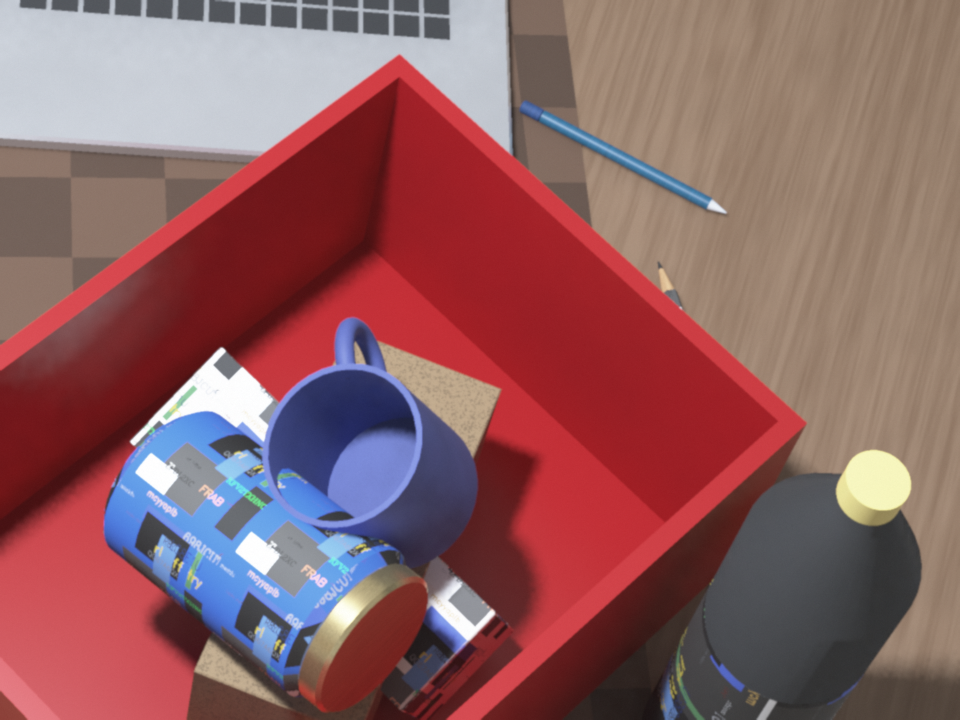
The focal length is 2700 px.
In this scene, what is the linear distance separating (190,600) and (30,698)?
0.107m

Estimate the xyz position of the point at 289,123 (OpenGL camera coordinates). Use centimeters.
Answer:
(-11.4, 14.2, -162.0)

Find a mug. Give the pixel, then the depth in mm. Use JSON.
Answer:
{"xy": [372, 453], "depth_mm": 1394}

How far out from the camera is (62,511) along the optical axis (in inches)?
58.31

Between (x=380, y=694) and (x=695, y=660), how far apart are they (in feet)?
0.569

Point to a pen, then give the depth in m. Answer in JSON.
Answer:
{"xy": [620, 157], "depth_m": 1.651}

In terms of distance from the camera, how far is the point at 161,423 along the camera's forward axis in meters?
1.432

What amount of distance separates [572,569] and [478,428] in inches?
4.80

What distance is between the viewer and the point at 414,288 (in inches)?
62.48

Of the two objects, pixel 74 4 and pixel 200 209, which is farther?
pixel 74 4

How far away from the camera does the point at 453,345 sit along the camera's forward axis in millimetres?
1572

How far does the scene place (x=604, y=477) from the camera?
5.065ft

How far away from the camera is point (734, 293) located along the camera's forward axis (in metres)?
1.625

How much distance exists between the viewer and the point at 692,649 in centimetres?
136.2

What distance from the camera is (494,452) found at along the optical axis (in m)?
1.541

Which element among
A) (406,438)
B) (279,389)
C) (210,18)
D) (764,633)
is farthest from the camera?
(210,18)

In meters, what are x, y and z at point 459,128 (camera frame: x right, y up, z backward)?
(-0.011, 0.124, -1.444)

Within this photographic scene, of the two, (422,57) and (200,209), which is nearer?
(200,209)

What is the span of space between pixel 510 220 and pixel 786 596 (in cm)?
30.5
